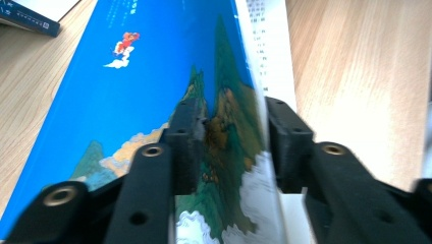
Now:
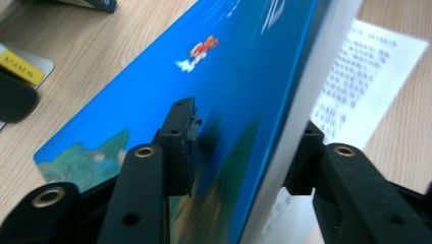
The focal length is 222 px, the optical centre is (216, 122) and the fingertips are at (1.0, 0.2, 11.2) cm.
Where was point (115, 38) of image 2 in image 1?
[53, 65]
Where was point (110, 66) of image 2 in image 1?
[41, 98]
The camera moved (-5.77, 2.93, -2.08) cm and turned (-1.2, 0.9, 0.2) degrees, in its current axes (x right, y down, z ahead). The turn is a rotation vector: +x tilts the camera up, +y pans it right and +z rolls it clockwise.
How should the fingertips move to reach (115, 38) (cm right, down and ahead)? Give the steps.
In image 1: (53, 65)
Lens distortion: small
Without the rotation = (53, 65) rotated by (1.2, -0.9, -0.2) degrees = (46, 60)
Parallax in x = 46 - 115 = -69 px
Pixels from centre = 46 - 216 = -170 px
Depth = (focal length * move right - pixels from centre * move ahead) / parallax = (222 * (-5.77) - (-170) * (-2.08)) / (-69) = (-1280.94 - 353.6) / (-69) = -1634.54 / (-69) = 23.7 cm
Right of the camera = (x - centre x) * depth / focal length = (115 - 216) * 23.7 / 222 = -10.8 cm
Down from the camera = (y - centre y) * depth / focal length = (38 - 122) * 23.7 / 222 = -9.0 cm
Offset = (right, down, depth) - fingertips = (-10.8, -9.0, 23.7) - (1.0, 0.2, 11.2) = (-11.8, -9.2, 12.5) cm
If I closed now, would that point be between the fingertips? no
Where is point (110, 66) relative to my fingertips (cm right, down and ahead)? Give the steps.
In image 1: (41, 98)
Lens distortion: small
Without the rotation = (41, 98) rotated by (1.2, -0.9, -0.2) degrees = (35, 94)
Parallax in x = 35 - 110 = -75 px
Pixels from centre = 35 - 216 = -181 px
Depth = (focal length * move right - pixels from centre * move ahead) / parallax = (222 * (-5.77) - (-181) * (-2.08)) / (-75) = (-1280.94 - 376.48) / (-75) = -1657.42 / (-75) = 22.1 cm
Right of the camera = (x - centre x) * depth / focal length = (110 - 216) * 22.1 / 222 = -10.6 cm
Down from the camera = (y - centre y) * depth / focal length = (66 - 122) * 22.1 / 222 = -5.6 cm
Offset = (right, down, depth) - fingertips = (-10.6, -5.6, 22.1) - (1.0, 0.2, 11.2) = (-11.6, -5.8, 10.9) cm
If I closed now, would that point be between the fingertips? no
